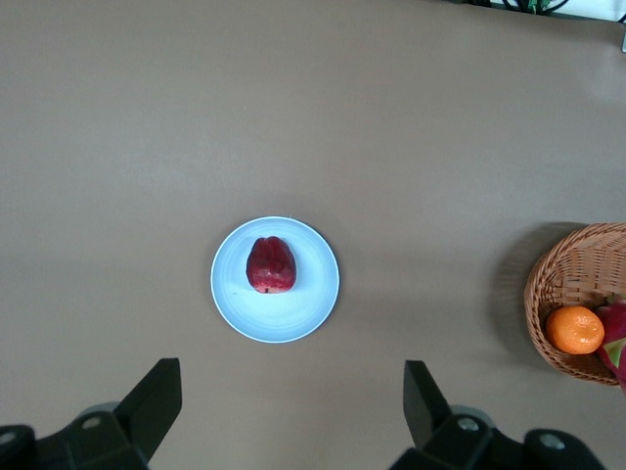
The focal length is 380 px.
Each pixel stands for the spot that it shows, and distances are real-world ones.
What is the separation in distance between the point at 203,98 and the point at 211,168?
0.109m

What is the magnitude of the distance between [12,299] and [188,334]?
0.947ft

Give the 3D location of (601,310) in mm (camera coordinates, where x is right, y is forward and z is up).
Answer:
(445, 586, -112)

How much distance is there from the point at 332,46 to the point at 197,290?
1.441ft

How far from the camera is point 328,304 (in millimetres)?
597

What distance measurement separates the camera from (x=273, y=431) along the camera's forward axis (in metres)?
0.636

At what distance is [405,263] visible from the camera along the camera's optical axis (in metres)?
0.616

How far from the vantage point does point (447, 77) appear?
1.942 ft

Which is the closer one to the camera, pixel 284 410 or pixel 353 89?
pixel 353 89

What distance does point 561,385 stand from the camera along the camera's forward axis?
64.1 cm

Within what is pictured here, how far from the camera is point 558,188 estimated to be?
0.611 metres

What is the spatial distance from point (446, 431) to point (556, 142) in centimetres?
64.7

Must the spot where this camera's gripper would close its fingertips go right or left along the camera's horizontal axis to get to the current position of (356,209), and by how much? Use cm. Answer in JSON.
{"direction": "right", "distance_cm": 7.5}

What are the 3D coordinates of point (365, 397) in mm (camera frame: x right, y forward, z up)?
(83, 634, -265)

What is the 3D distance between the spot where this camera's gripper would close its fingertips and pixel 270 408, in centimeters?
52.2

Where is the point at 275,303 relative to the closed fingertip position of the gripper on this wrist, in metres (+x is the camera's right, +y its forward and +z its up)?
(-0.055, 0.445, -0.040)

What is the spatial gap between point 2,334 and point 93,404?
0.608 feet

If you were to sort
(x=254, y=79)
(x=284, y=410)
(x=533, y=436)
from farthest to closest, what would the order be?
(x=284, y=410) → (x=254, y=79) → (x=533, y=436)

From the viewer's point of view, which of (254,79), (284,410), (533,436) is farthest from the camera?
(284,410)

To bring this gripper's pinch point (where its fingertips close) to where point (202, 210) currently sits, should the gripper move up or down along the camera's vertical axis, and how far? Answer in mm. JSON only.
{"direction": "up", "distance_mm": 109}

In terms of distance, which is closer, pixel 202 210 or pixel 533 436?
pixel 533 436

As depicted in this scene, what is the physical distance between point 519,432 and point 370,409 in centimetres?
26.3

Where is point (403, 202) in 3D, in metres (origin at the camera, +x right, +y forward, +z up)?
(0.140, 0.608, 0.059)

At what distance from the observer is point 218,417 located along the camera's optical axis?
632 millimetres

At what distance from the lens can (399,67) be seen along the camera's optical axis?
589 mm

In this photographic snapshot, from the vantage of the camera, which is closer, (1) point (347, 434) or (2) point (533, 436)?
(2) point (533, 436)

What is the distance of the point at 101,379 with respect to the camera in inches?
24.51
